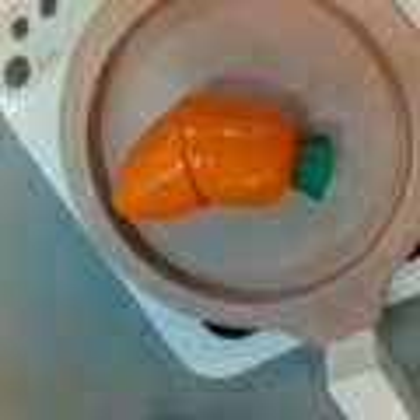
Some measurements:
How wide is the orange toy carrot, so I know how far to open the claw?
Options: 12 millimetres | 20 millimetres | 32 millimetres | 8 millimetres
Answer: 32 millimetres
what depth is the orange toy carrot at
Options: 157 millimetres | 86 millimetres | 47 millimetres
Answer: 157 millimetres
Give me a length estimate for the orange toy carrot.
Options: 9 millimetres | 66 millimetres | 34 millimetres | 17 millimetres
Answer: 66 millimetres
